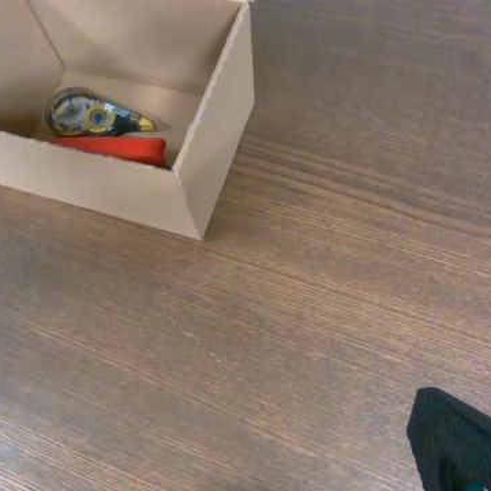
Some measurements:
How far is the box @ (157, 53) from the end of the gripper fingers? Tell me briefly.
12.8 inches, roughly.
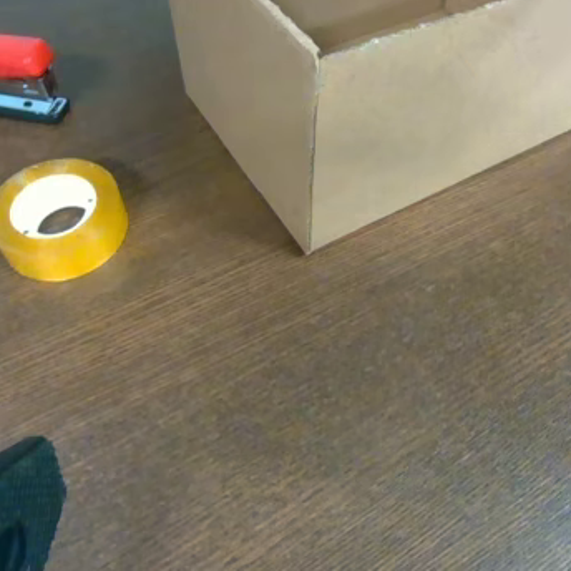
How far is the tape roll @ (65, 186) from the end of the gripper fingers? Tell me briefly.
8.0 inches, roughly.
